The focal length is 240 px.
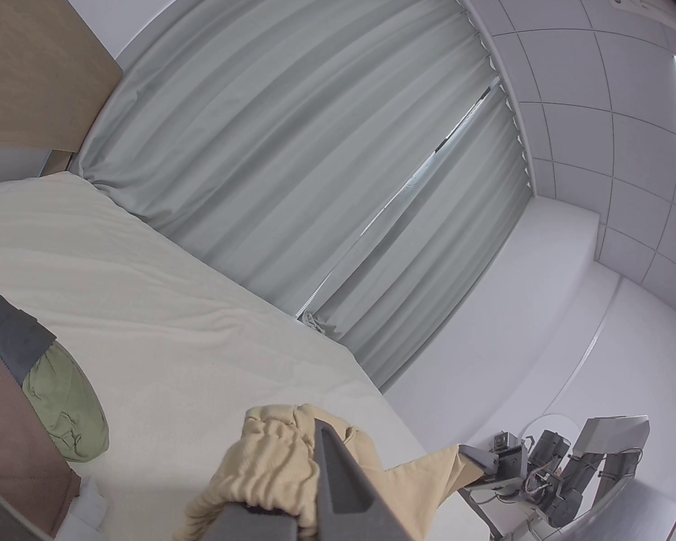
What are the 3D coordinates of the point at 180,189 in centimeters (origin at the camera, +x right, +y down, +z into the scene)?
(-66.3, -37.0, 86.0)

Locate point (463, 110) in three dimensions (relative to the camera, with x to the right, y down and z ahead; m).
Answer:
(0.913, -1.137, 1.442)

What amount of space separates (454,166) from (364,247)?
884 mm

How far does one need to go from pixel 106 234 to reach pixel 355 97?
1.26 m

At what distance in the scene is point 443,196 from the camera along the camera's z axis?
5.155 feet

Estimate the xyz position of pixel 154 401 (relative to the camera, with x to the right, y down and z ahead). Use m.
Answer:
(-0.283, 0.202, 0.262)

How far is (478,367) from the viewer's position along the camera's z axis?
6.214 feet

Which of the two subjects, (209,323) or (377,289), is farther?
(377,289)

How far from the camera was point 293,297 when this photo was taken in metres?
1.37

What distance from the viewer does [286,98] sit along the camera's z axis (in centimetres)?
93.9

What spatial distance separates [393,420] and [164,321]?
112.5 cm

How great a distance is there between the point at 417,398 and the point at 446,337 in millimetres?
636

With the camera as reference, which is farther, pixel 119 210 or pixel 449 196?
pixel 449 196

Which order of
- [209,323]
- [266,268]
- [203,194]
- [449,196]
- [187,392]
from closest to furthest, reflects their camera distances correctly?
[187,392]
[209,323]
[203,194]
[266,268]
[449,196]

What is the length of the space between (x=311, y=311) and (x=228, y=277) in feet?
1.93

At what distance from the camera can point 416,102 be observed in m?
1.29

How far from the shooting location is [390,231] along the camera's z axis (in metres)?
1.52

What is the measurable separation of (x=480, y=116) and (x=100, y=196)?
95.25 inches

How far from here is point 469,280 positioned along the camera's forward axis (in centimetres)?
212.4

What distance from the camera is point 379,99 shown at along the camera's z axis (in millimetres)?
1154

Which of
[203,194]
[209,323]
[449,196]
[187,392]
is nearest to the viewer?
[187,392]

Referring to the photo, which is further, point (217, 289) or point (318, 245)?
point (318, 245)

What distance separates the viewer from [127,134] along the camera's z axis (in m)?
0.67
